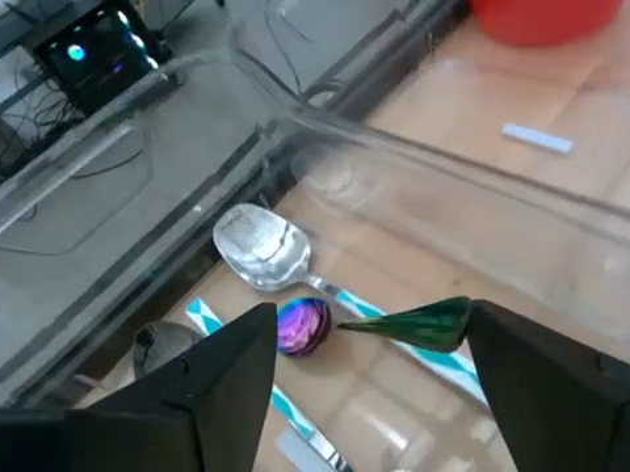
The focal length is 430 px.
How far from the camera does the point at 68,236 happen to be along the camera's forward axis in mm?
203

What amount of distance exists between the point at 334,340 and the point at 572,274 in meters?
0.115

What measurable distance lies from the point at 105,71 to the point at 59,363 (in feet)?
6.764

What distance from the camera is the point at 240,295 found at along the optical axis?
23.8cm

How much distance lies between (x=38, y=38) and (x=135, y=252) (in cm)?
204.3

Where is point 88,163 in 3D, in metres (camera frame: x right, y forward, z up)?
(-0.106, 0.202, 0.034)

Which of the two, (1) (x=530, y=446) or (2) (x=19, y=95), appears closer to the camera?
(1) (x=530, y=446)

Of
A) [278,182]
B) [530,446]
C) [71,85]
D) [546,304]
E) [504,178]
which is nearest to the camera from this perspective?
[530,446]

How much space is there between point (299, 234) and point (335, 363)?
0.246 ft

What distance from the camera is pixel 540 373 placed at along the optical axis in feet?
0.242

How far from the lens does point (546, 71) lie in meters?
0.272

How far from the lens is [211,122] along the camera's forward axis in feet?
0.788

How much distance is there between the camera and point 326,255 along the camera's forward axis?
0.779 feet

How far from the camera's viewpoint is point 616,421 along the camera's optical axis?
0.185 ft

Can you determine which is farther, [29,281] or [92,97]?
[92,97]

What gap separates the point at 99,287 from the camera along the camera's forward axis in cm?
22.3

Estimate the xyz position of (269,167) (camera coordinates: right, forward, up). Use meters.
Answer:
(-0.029, 0.276, 0.044)

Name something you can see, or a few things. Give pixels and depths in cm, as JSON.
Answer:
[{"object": "silver spoon", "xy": [261, 249], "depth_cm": 23.2}, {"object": "iridescent spoon", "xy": [306, 325], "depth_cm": 19.1}]
